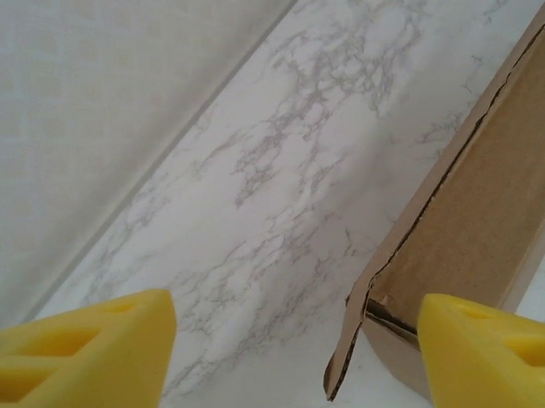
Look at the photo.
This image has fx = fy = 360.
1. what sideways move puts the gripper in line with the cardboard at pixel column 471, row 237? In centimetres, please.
right by 7.1 cm
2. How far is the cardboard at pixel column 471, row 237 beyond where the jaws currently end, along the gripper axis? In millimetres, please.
54 mm
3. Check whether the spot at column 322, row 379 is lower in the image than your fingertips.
yes
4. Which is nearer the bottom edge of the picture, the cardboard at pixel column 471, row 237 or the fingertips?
the fingertips
